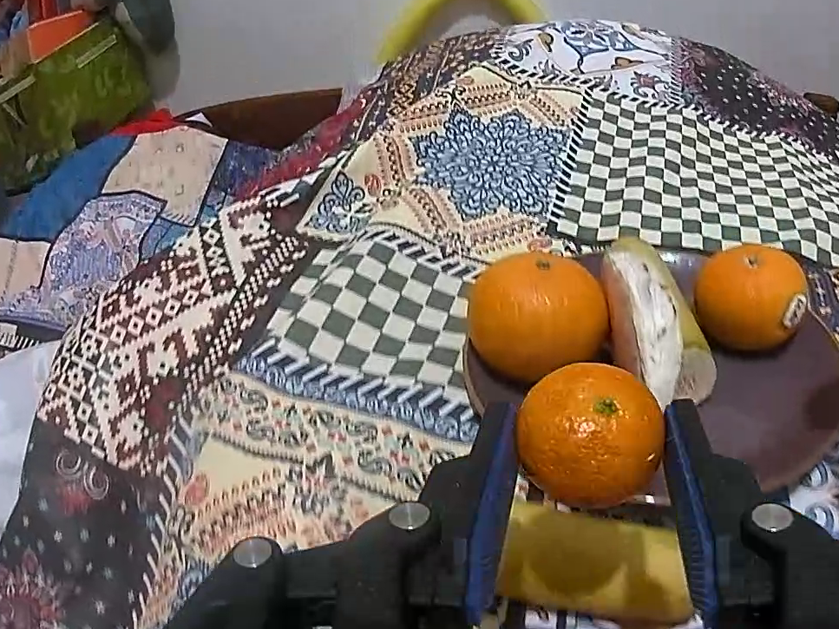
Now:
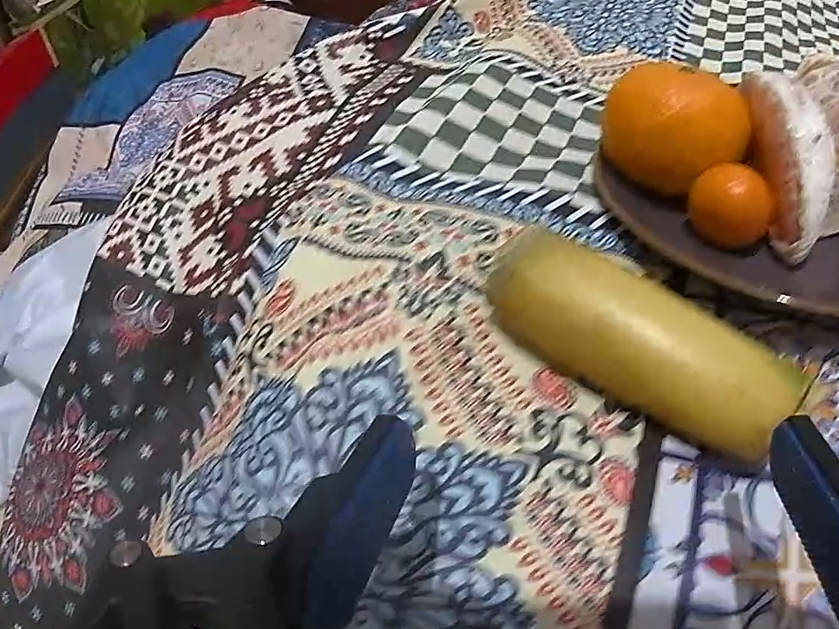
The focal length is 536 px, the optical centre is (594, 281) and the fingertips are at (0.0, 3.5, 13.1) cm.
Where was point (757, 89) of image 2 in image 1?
[611, 276]
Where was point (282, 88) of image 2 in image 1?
[189, 261]
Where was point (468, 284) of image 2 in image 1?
[352, 480]
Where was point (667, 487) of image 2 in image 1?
out of view
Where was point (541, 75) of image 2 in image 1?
[423, 250]
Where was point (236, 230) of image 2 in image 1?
[155, 410]
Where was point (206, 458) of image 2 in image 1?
[153, 622]
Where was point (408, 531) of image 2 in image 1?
out of view
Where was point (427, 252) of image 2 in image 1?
[316, 455]
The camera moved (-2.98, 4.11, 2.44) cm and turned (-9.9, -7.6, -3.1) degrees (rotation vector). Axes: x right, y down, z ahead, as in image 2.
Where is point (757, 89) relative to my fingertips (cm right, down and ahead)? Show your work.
In image 1: (611, 276)
Lens distortion: too large to triangulate
Estimated depth ~ 21.6 cm
Right of the camera ~ 7.1 cm
Down from the camera ~ -8.4 cm
Offset = (right, down, depth) - fingertips = (7.1, -8.4, 21.6) - (0.0, 3.5, 13.1) = (7.1, -11.9, 8.5) cm
Would closing now pinch that exact spot? no
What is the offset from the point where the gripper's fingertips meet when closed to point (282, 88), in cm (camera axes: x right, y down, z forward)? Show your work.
In image 1: (189, 261)
Lens distortion: too large to triangulate
Estimated depth ~ 26.1 cm
Right of the camera ~ -18.4 cm
Down from the camera ~ -11.4 cm
Offset = (right, down, depth) - fingertips = (-18.4, -11.4, 26.1) - (0.0, 3.5, 13.1) = (-18.4, -14.9, 13.0) cm
Would closing now pinch that exact spot? no
